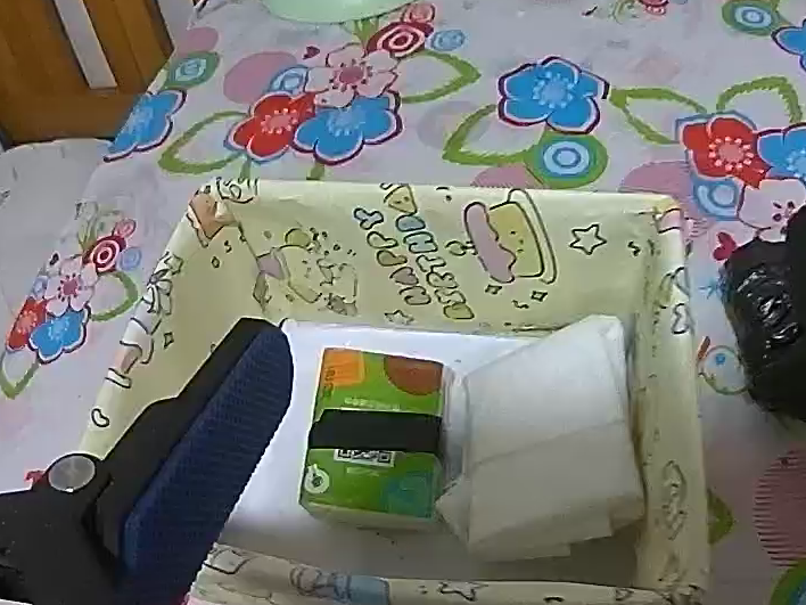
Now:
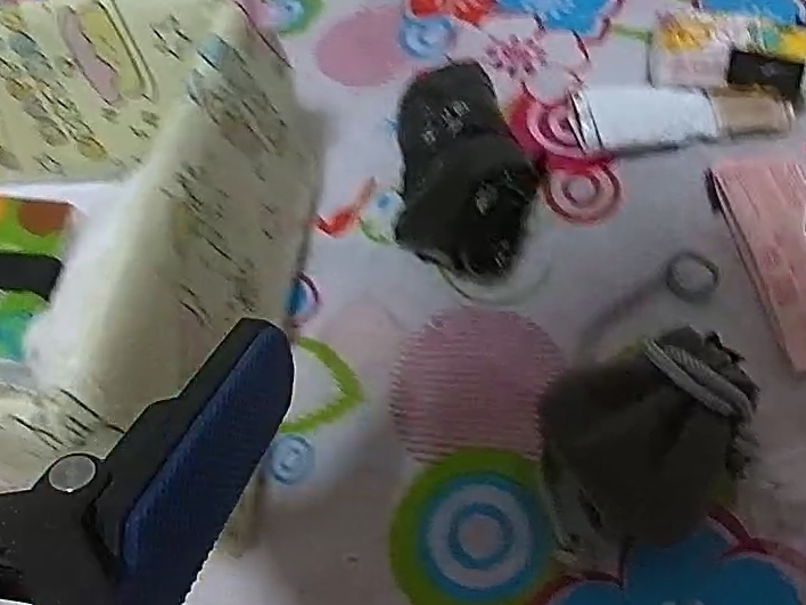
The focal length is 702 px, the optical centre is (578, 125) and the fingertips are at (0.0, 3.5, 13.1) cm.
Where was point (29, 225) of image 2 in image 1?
[401, 383]
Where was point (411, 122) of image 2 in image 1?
[738, 289]
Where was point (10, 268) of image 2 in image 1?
[394, 428]
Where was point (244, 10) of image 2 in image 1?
[680, 231]
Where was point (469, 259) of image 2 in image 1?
out of view
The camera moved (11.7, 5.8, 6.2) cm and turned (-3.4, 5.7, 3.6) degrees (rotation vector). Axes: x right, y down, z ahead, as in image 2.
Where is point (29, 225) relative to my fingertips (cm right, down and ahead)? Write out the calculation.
Same point in image 1: (401, 383)
Lens distortion: too large to triangulate
Depth ≈ 20.6 cm
Right of the camera ≈ -21.1 cm
Down from the camera ≈ 3.8 cm
From the fingertips = (right, down, depth) − fingertips = (-21.1, 3.8, 20.6) − (0.0, 3.5, 13.1) = (-21.1, 0.3, 7.5) cm
Is that point where the fingertips would close? no
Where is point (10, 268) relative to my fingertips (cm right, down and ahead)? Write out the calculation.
Same point in image 1: (394, 428)
Lens distortion: too large to triangulate
Depth ≈ 19.1 cm
Right of the camera ≈ -20.9 cm
Down from the camera ≈ 5.2 cm
From the fingertips = (right, down, depth) − fingertips = (-20.9, 5.2, 19.1) − (0.0, 3.5, 13.1) = (-20.9, 1.7, 6.0) cm
Is that point where the fingertips would close? no
